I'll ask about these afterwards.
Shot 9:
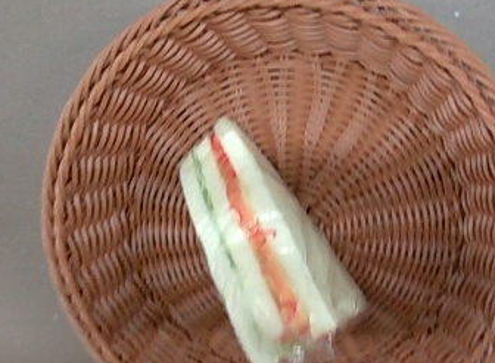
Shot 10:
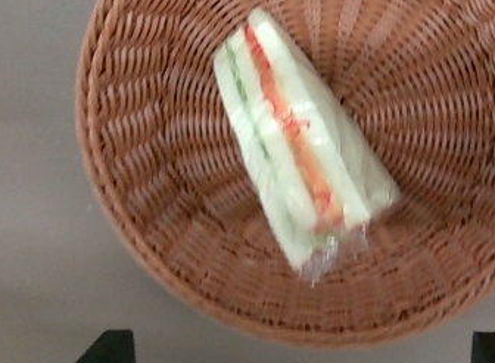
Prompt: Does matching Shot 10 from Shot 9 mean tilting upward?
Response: no

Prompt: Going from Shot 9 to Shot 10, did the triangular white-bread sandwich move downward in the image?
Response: no

